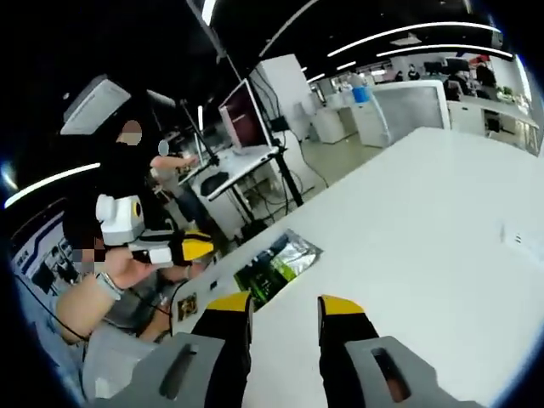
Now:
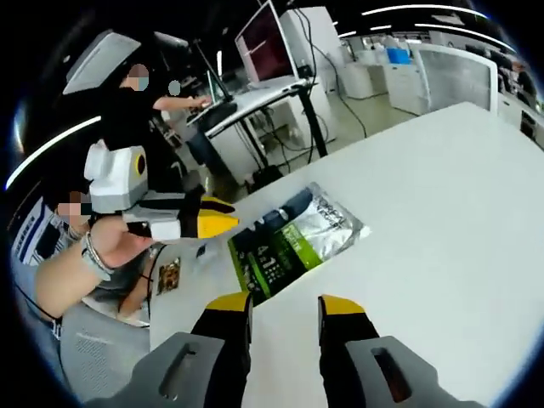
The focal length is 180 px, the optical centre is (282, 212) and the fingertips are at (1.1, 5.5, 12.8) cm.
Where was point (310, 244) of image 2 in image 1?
[289, 267]
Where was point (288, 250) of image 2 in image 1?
[276, 273]
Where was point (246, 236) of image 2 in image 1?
[246, 271]
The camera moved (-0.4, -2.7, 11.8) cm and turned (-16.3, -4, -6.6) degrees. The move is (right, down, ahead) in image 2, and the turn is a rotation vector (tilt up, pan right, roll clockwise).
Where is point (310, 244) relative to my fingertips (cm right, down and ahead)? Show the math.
In image 1: (289, 267)
Lens distortion: too large to triangulate
Estimated depth ≈ 20.3 cm
Right of the camera = (x − centre x) × depth / focal length = (310 − 282) × 20.3 / 180 = 3.2 cm
Down from the camera = (y − centre y) × depth / focal length = (244 − 212) × 20.3 / 180 = 3.6 cm
Offset = (right, down, depth) − fingertips = (3.2, 3.6, 20.3) − (1.1, 5.5, 12.8) = (2.1, -1.9, 7.5) cm
If I closed now, would that point be between the fingertips? no
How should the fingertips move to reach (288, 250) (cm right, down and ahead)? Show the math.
In image 1: (276, 273)
Lens distortion: too large to triangulate
Estimated depth ≈ 20.8 cm
Right of the camera = (x − centre x) × depth / focal length = (288 − 282) × 20.8 / 180 = 0.7 cm
Down from the camera = (y − centre y) × depth / focal length = (250 − 212) × 20.8 / 180 = 4.4 cm
Offset = (right, down, depth) − fingertips = (0.7, 4.4, 20.8) − (1.1, 5.5, 12.8) = (-0.4, -1.1, 8.0) cm
If I closed now, would that point be between the fingertips? no
